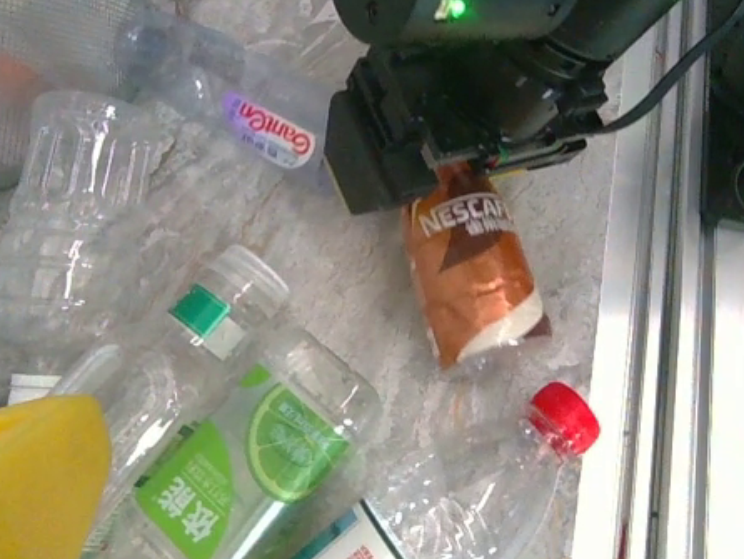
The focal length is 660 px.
> If objects were handed over in order from the top of the image to the bottom, which of the brown Nescafe bottle at x=469, y=271 or the green-label bottle at x=216, y=438 would be handed over first?
the brown Nescafe bottle
> Scanning the photo bottom row first and moving up, which gets encountered earlier, the brown Nescafe bottle at x=469, y=271 or the green-label bottle at x=216, y=438?
the green-label bottle
> If your gaze crosses the photo side to side and lands on the green-label bottle at x=216, y=438 earlier than the brown Nescafe bottle at x=469, y=271, which edge is it heading toward, right or left?
right
> To tow the brown Nescafe bottle at x=469, y=271 farther from the green-label bottle at x=216, y=438, which way should the robot drag it, right or left?
right
